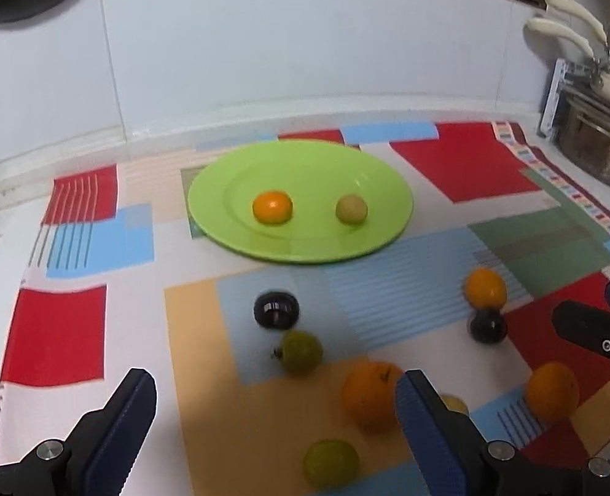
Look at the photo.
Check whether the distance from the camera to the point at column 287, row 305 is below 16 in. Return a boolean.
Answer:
true
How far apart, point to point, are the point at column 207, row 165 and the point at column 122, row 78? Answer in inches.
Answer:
5.9 in or so.
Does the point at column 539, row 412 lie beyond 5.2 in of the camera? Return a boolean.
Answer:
true
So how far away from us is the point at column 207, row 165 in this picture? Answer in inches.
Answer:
The depth is 16.8 in.
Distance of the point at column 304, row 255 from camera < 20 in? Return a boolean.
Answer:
true
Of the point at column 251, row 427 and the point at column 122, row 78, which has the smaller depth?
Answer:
It's the point at column 251, row 427.
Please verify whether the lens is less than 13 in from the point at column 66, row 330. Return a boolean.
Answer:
true
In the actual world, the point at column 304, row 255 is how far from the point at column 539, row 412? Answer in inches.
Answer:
It's about 8.1 in.
